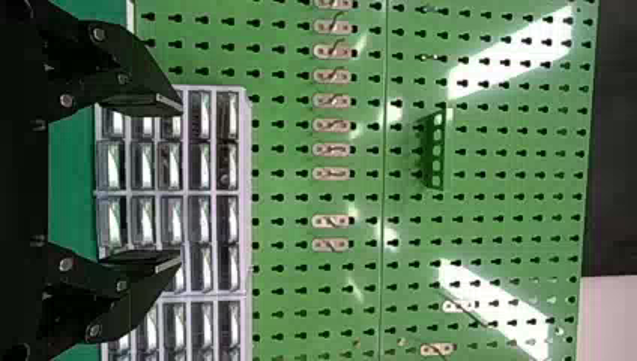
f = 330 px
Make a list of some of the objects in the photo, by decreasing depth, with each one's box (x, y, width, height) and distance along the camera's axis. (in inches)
- green tool holder: [380, 0, 218, 361]; 31.7 in
- green pegboard: [135, 0, 463, 361]; 30.3 in
- green tool holder: [135, 0, 251, 359]; 28.9 in

